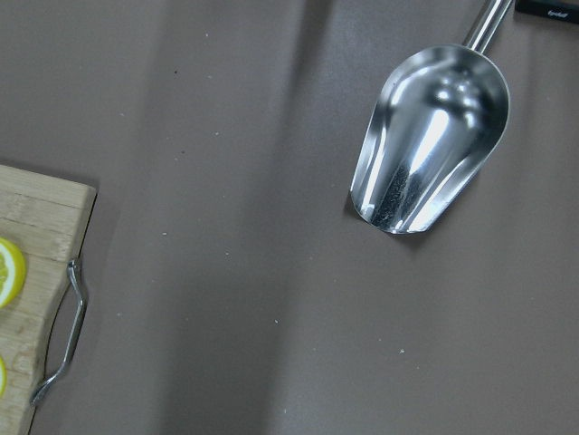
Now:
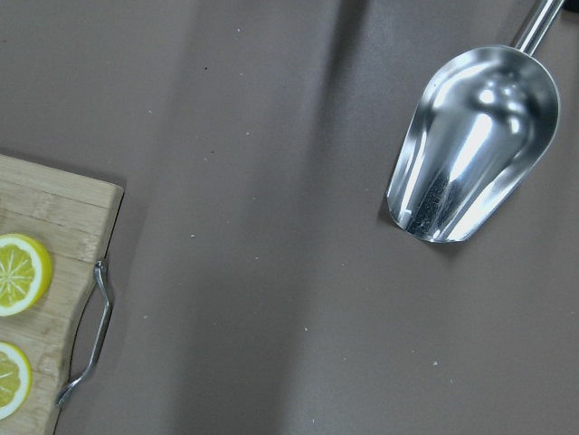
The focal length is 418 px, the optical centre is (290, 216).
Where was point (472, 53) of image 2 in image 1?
[427, 51]
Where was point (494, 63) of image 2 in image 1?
[448, 62]
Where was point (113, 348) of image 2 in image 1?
[87, 346]
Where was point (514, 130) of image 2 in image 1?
[470, 124]
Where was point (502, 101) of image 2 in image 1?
[458, 97]
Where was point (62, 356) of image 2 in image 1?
[37, 355]
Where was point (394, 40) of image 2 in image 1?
[356, 42]
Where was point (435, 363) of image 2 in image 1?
[401, 351]
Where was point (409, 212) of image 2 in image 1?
[372, 206]
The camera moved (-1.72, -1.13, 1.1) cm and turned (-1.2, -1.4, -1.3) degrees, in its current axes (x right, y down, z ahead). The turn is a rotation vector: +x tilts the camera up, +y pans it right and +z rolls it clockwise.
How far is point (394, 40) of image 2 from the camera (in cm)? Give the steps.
In image 1: (356, 42)
Lens distortion: small
With the camera's turn undone = (356, 42) rotated by (1.2, 1.4, 1.3) degrees = (371, 33)
Parallax in x = 371 − 394 = -23 px
Pixels from centre = 371 − 290 = 81 px
Depth = (focal length × move right − pixels from centre × move ahead) / parallax = (418 × (-1.72) − 81 × 1.1) / (-23) = (-718.96 − 89.1) / (-23) = -808.06 / (-23) = 35.1 cm
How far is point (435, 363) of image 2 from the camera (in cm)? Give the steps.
In image 1: (401, 351)
Lens distortion: small
With the camera's turn undone = (401, 351) rotated by (1.2, 1.4, 1.3) degrees = (408, 345)
Parallax in x = 408 − 435 = -27 px
Pixels from centre = 408 − 290 = 118 px
Depth = (focal length × move right − pixels from centre × move ahead) / parallax = (418 × (-1.72) − 118 × 1.1) / (-27) = (-718.96 − 129.8) / (-27) = -848.76 / (-27) = 31.4 cm
